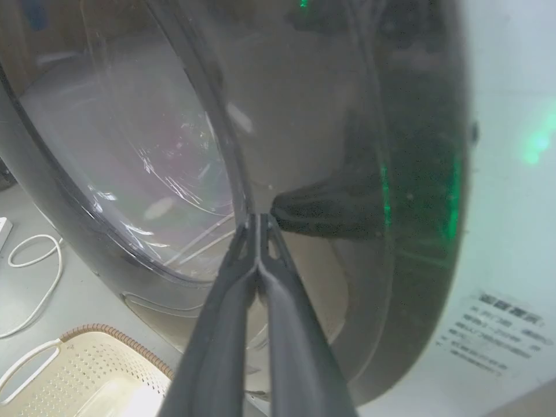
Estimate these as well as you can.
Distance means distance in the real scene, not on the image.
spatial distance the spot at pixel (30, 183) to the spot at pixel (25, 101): 0.10 m.
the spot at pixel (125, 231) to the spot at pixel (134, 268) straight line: 0.05 m.
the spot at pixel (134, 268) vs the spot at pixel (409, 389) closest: The spot at pixel (409, 389).
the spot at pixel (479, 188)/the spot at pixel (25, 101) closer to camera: The spot at pixel (479, 188).
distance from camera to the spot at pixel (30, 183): 0.32 m.
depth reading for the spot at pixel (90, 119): 0.31 m.
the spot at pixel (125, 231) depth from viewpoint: 0.33 m.
